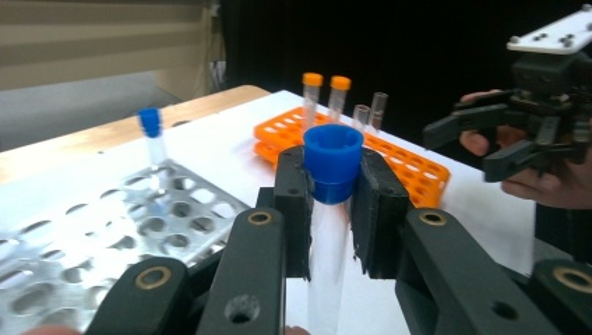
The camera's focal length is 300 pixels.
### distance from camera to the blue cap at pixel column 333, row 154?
9.0 cm

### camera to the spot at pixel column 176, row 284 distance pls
5.7 cm

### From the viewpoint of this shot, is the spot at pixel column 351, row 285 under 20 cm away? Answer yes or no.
no

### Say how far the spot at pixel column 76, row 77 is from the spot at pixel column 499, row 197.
163.3 cm

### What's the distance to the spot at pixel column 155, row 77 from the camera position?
218.4 cm

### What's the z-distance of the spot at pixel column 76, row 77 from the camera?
134.7 cm

